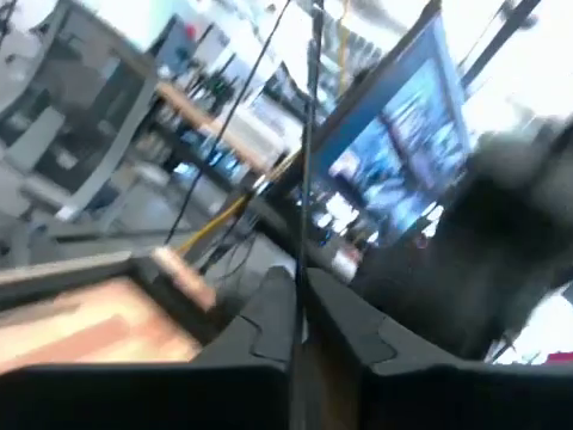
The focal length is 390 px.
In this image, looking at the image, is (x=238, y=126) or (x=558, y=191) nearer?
(x=558, y=191)

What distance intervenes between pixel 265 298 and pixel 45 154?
1565 millimetres

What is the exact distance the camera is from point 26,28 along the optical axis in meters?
3.40

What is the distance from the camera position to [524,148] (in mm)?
198

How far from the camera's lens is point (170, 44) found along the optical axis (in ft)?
12.06

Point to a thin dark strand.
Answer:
[308, 143]

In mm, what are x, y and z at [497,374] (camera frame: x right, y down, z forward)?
(19, 15, 36)

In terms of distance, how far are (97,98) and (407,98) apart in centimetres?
109.5

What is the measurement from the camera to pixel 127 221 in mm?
2705

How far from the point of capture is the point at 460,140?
46.23 inches

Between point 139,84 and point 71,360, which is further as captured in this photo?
point 139,84

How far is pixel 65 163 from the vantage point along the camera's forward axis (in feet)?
4.52

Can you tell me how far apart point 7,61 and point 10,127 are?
9.018ft

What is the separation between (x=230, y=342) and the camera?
63 mm

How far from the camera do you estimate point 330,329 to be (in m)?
0.07

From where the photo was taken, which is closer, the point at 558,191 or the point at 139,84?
the point at 558,191

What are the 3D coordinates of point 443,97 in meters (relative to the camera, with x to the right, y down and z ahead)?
(0.386, -0.290, 0.972)

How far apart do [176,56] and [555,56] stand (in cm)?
315.1
